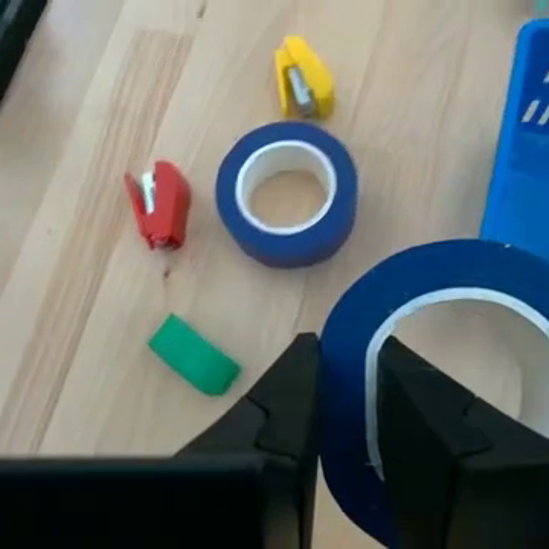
In this gripper camera view, is the glossy blue tape roll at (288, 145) narrow enough to fit between fingers that open to 4 centimeters? Reply YES or NO.
Answer: NO
In camera-relative terms, what left/right, up/down and forward/back movement carries the small yellow stapler at (305, 81) to the position of the glossy blue tape roll at (288, 145)? Give it in cm.
Answer: 0.8 left / 3.5 down / 1.7 back
